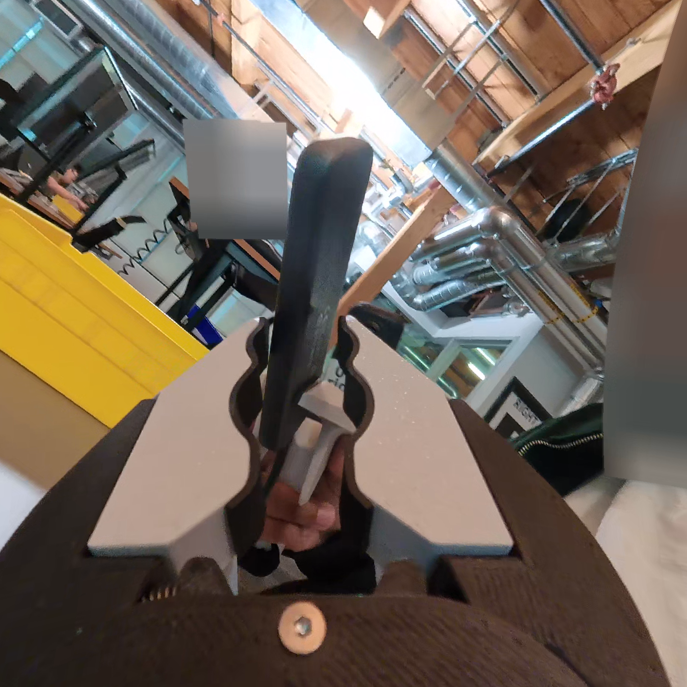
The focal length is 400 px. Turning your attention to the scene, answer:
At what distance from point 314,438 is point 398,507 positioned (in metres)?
0.17

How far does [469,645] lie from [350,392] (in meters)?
0.06

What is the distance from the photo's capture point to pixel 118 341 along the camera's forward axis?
0.34 m

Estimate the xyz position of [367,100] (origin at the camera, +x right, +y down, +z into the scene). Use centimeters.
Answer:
(13.5, -157.6, 269.9)

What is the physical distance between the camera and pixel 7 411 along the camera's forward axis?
0.825 ft

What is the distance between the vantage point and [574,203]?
3270 mm

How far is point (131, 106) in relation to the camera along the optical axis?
3.990 feet

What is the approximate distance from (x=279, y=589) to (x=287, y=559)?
0.176ft

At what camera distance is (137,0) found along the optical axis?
4.17 metres

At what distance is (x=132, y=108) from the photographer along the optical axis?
122.1 centimetres

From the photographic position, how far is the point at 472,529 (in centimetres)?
6.7

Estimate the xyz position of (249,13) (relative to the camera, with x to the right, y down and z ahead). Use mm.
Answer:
(-900, -3043, 3748)

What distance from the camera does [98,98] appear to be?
1091 mm

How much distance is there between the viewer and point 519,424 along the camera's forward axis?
938mm

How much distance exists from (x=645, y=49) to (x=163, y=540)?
2.77 m

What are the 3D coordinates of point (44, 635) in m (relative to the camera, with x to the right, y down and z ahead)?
(-0.040, 0.039, 0.047)
